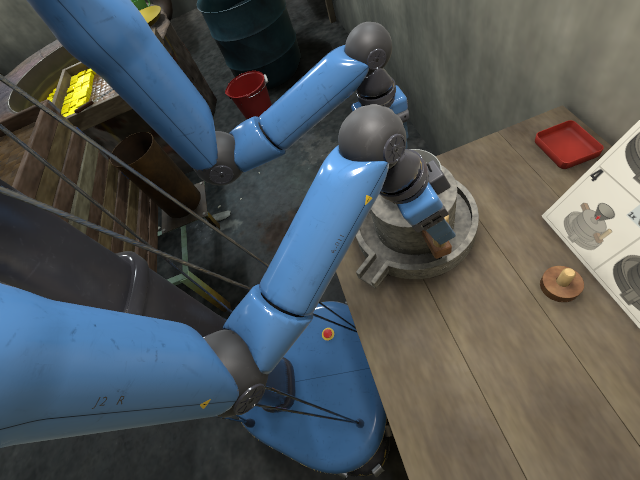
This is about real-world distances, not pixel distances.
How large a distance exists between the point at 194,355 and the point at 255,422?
103.3cm

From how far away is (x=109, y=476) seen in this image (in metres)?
1.51

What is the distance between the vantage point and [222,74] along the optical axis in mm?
3050

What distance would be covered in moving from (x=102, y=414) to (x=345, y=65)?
0.53m

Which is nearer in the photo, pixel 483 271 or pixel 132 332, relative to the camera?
pixel 132 332

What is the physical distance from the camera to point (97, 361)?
0.777ft

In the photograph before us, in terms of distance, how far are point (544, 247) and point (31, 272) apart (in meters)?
0.85

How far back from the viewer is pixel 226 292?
6.051ft

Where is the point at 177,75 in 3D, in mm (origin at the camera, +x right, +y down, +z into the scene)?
(-203, -234, 497)

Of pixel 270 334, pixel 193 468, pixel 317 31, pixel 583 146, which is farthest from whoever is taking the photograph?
pixel 317 31

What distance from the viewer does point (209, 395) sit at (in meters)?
0.33

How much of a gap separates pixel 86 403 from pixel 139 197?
1607 mm

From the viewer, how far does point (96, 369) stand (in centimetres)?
23.5

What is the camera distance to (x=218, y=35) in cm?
240.2

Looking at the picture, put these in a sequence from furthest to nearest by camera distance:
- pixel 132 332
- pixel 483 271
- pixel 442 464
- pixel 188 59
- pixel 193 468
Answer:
pixel 188 59
pixel 193 468
pixel 483 271
pixel 442 464
pixel 132 332

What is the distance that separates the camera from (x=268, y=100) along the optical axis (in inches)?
96.57

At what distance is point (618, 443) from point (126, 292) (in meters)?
0.79

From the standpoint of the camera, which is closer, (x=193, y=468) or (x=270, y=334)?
(x=270, y=334)

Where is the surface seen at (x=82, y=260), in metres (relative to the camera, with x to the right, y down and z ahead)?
(-0.342, 0.029, 0.503)

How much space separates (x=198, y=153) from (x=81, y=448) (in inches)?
69.21

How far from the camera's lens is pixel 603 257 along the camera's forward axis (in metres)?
0.62

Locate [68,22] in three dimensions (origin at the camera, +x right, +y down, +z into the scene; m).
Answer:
(-0.281, -0.243, 0.391)

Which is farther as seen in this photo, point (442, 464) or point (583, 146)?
point (583, 146)
